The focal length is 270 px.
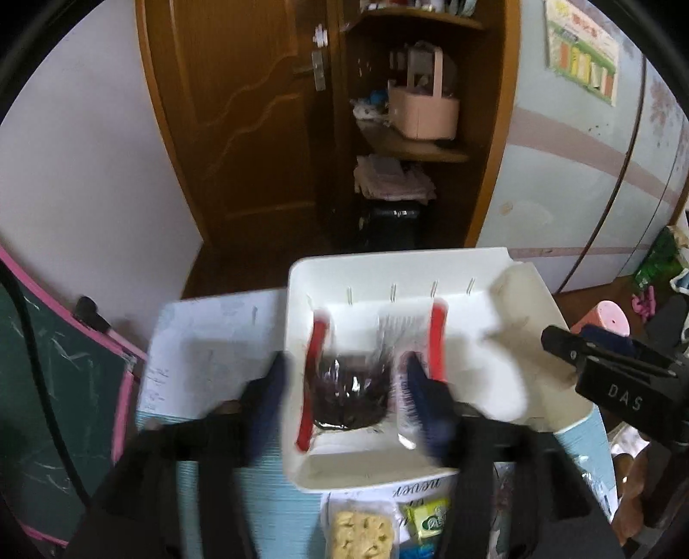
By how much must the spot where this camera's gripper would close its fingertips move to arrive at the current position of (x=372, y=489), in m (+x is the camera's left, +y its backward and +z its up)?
(-0.030, -0.084, -0.169)

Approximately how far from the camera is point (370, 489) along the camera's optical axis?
0.215 m

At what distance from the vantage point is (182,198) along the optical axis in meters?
1.172

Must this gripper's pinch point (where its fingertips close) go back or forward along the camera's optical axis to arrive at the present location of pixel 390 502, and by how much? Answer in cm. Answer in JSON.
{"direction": "forward", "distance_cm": 7.3}

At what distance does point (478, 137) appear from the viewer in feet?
1.858

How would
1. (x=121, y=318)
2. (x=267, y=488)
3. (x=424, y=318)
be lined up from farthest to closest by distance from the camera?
(x=121, y=318) → (x=424, y=318) → (x=267, y=488)

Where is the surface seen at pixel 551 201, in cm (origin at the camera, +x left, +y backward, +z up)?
(-73.5, -67.5, 31.9)

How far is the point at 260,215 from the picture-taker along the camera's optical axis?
1.369 meters

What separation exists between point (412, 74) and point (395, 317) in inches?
35.18

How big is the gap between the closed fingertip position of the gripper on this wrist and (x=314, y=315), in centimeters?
22.7

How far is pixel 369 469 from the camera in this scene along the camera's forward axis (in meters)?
0.215

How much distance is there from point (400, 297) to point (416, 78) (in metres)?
0.862

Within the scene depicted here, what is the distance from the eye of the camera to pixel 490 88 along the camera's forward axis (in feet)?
1.417

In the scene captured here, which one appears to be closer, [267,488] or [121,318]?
[267,488]

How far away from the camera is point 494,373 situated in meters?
0.286

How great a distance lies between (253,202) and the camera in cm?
130.5

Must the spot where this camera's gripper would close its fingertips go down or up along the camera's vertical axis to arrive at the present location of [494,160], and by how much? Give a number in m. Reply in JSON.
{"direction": "up", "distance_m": 0.386}

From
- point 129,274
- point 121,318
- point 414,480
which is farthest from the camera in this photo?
point 129,274

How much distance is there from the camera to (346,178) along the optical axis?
1.217 meters

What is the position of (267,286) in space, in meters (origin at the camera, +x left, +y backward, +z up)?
(0.374, -1.273, 0.025)

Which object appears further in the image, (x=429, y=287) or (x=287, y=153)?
(x=287, y=153)

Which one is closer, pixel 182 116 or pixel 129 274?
pixel 129 274

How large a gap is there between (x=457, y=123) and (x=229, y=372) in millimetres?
857

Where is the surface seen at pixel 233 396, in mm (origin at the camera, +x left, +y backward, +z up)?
(134, -287, -128)

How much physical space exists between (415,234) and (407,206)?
13.7 cm

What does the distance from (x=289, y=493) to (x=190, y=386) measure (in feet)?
0.610

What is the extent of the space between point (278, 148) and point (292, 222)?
1.464 feet
